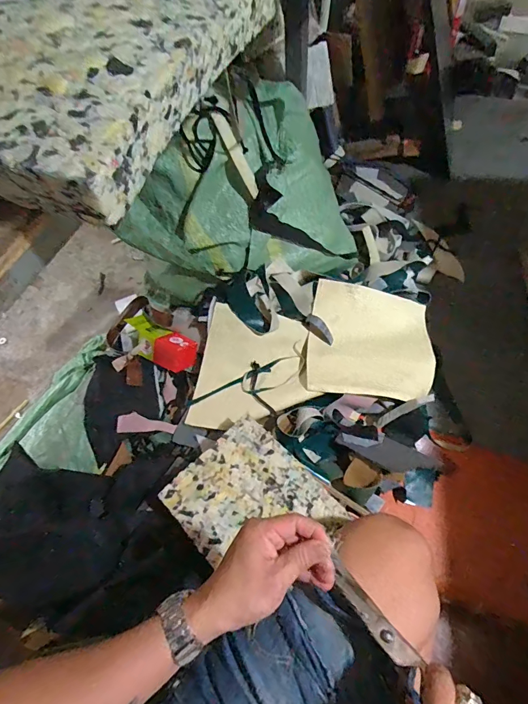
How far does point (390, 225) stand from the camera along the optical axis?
997mm

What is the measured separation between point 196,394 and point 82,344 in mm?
368

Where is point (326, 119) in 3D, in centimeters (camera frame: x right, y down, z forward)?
(18.5, -68.7, 114.8)

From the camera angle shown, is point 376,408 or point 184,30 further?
point 376,408

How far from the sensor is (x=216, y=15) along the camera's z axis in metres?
0.371

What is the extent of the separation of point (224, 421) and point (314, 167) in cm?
54.8

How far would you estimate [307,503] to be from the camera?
62.2 cm

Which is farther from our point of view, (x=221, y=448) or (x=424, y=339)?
(x=424, y=339)

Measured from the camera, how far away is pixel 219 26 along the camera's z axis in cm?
37.8

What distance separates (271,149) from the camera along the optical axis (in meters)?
0.738

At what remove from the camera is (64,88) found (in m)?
0.306

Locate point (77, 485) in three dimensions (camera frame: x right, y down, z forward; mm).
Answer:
(-350, 251, 730)

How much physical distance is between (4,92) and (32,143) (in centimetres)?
6.2

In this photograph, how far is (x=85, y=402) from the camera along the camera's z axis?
78.8 cm

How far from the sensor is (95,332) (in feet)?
3.306

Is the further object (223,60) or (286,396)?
(286,396)

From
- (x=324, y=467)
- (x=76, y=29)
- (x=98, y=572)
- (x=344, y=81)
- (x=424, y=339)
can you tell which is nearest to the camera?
(x=76, y=29)

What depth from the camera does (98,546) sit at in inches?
26.11

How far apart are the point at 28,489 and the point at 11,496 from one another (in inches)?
1.64

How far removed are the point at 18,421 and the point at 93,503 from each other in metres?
0.311

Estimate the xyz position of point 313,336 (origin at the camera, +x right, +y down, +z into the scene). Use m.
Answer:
(0.106, -0.034, 0.839)

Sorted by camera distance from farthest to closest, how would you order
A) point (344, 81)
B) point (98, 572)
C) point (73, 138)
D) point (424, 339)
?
point (344, 81)
point (424, 339)
point (98, 572)
point (73, 138)

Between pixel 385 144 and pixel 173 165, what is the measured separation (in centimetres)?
73.8
